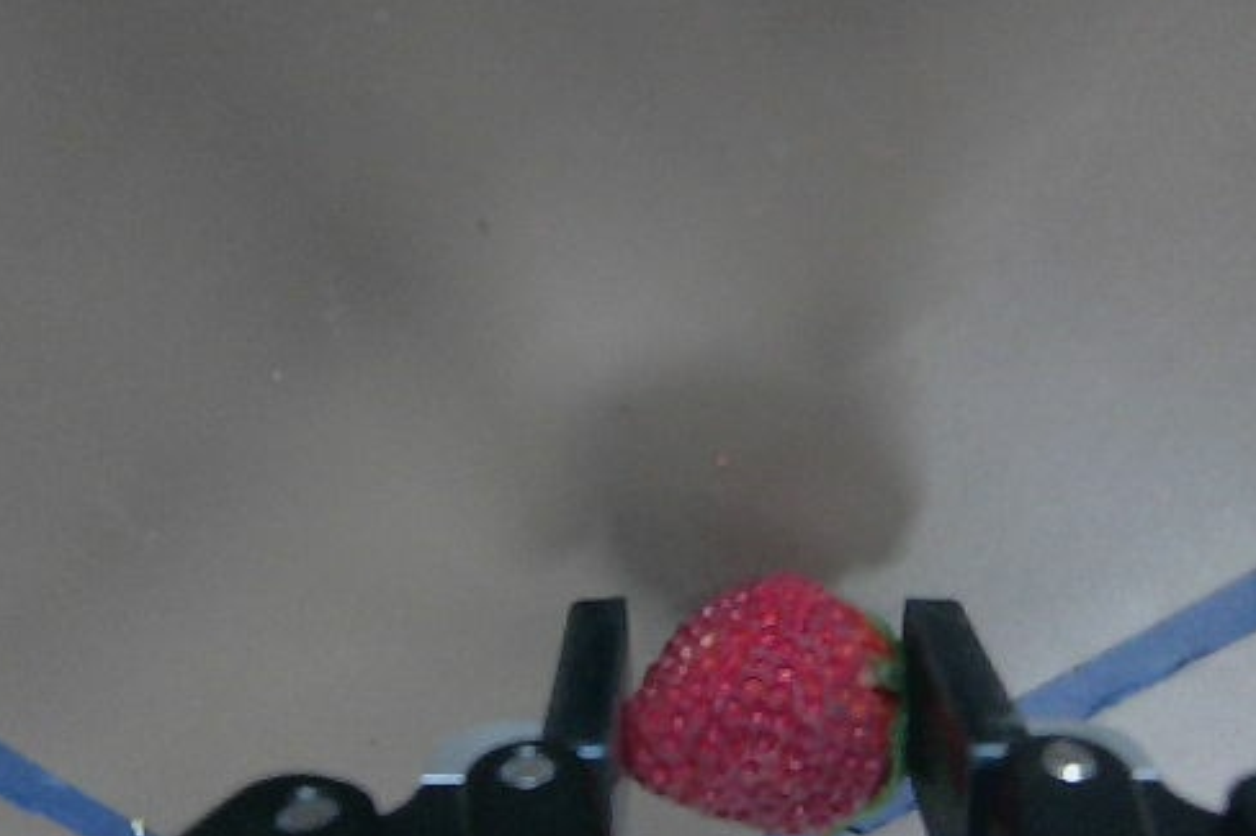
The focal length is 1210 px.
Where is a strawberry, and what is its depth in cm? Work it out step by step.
Location: (765, 716)
Endpoints: (661, 650), (898, 769)
Size in the image = √((898 - 661)² + (769 - 650)²) = 265 px
Physical size ≈ 3.1 cm
Distance from the camera = focal length · physical size / size in the image = 1210 · 3.1 / 265 = 14.2 cm
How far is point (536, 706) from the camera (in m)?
0.173
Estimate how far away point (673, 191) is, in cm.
13.0
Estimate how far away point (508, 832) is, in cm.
10.1
